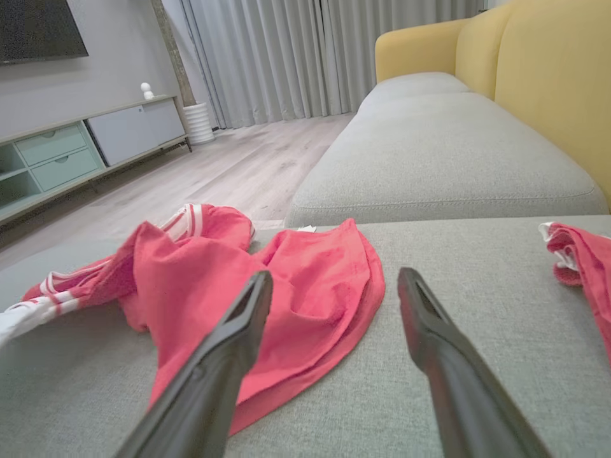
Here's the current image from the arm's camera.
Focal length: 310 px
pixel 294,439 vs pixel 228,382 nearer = pixel 228,382
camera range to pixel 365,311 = 232 mm
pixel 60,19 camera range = 2241 mm
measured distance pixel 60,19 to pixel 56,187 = 1219 mm
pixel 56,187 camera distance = 1925 mm
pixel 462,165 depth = 555 mm
